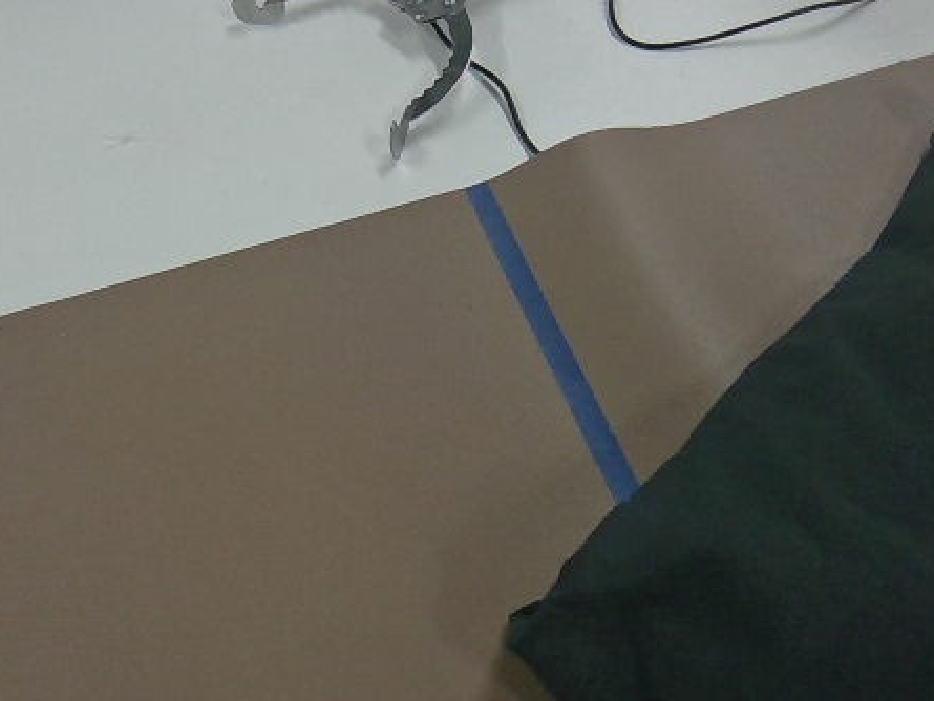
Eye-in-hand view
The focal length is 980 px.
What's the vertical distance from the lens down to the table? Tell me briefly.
The camera is at 12.3 inches.
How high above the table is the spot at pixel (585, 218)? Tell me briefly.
It's 0.0 inches up.
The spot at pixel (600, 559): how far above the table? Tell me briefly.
Its height is 0.7 inches.
